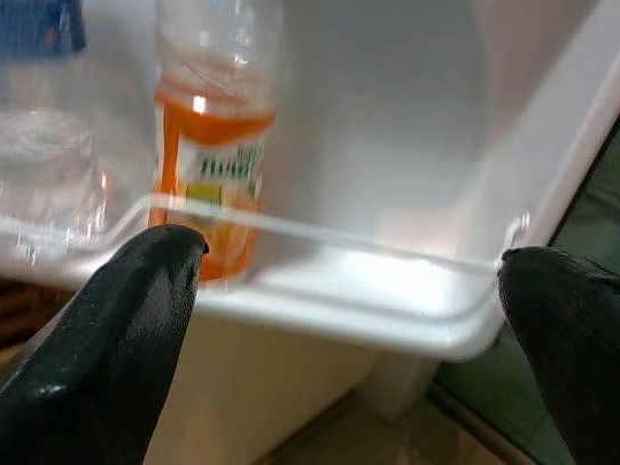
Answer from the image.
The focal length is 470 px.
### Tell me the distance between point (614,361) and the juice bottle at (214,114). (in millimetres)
roughly 174 mm

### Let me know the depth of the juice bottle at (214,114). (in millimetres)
roughly 201 mm

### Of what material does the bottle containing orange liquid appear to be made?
Clear plastic

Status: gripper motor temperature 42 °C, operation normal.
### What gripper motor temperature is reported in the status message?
42 °C

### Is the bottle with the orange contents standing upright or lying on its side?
The bottle is standing upright.

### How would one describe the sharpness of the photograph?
Somewhat blurry

